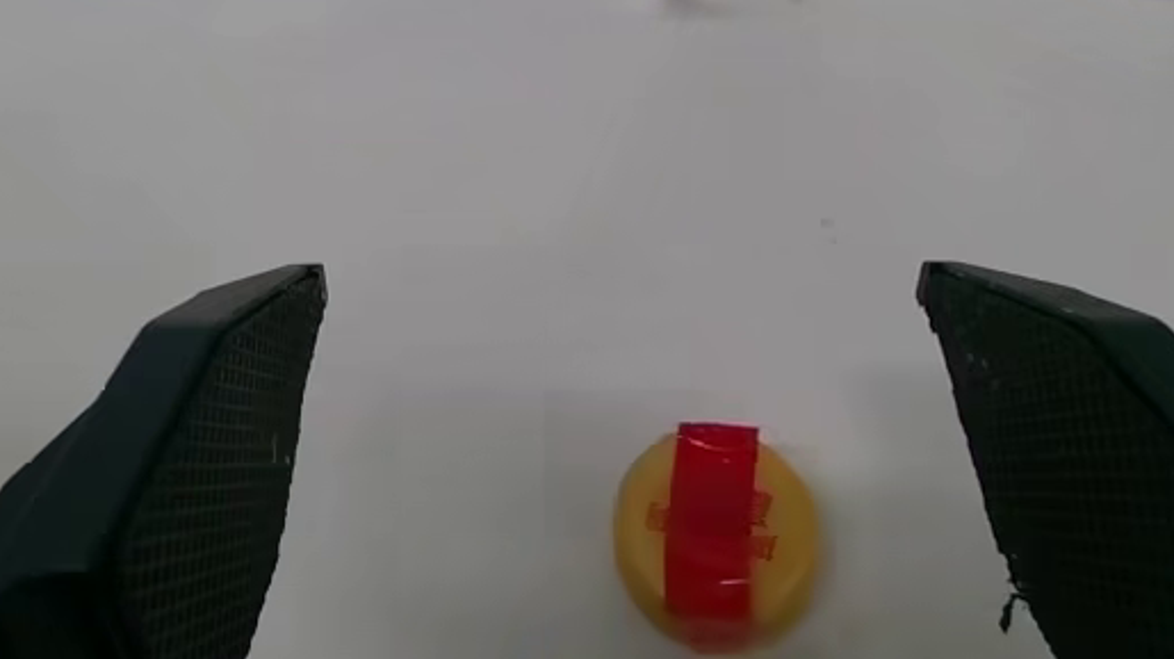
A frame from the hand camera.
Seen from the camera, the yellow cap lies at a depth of thirteen centimetres.
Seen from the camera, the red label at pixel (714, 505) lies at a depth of thirteen centimetres.
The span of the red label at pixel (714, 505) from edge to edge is one centimetre.
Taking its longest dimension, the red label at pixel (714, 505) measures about three centimetres.
